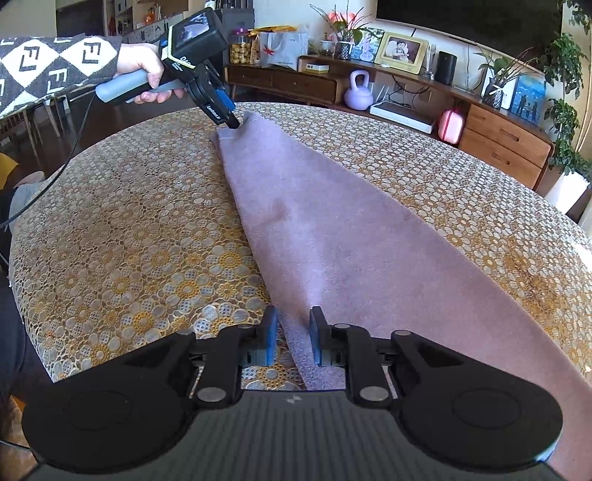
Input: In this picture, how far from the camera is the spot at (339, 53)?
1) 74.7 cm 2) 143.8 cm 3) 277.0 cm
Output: 2
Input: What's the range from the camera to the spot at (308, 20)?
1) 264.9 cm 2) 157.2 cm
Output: 2
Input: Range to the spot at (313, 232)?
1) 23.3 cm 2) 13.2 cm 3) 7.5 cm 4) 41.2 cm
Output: 1
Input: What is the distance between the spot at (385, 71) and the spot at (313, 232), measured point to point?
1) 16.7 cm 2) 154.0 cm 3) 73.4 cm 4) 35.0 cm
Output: 2
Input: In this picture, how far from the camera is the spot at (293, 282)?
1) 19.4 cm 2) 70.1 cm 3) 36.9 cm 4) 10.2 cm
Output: 1
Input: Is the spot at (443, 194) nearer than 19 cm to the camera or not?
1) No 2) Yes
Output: 1
